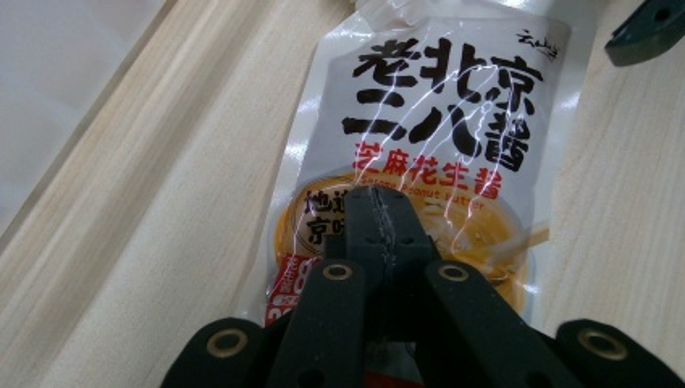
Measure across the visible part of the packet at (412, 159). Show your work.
Real size ≈ 9.2 cm
Endpoints: (291, 135), (549, 188)
Size in the image = √((549 − 291)² + (188 − 135)²) = 263 px
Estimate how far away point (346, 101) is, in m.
0.092
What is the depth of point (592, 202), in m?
0.123
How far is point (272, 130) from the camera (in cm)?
11.9
